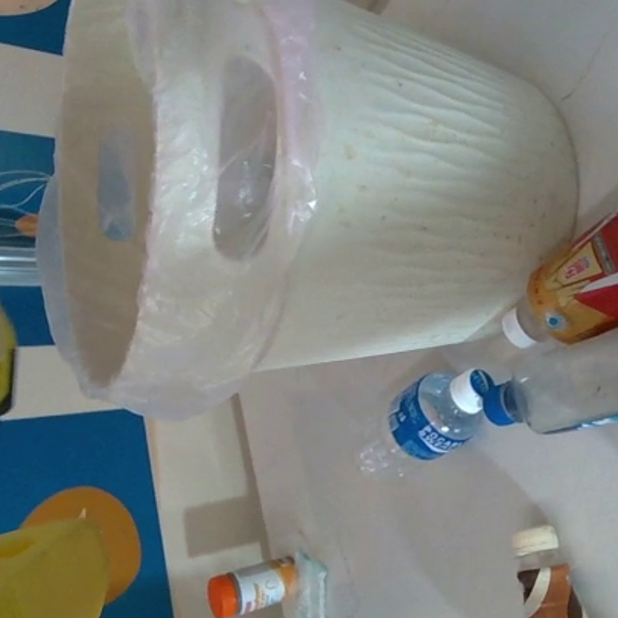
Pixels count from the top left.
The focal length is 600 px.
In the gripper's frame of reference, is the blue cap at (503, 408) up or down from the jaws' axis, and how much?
16.6 cm down
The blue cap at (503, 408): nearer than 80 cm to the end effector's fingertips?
yes
